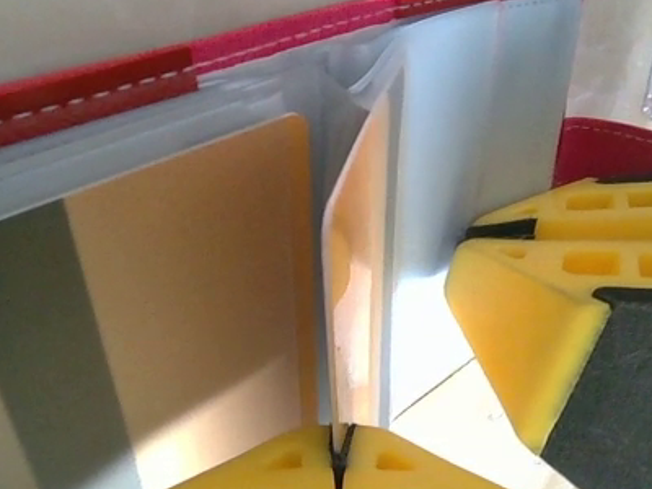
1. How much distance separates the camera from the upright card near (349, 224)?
4.0 inches
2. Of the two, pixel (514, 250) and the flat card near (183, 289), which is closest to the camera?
the flat card near (183, 289)
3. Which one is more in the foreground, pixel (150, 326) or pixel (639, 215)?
pixel (150, 326)
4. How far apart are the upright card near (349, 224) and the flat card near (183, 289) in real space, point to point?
1.1 inches
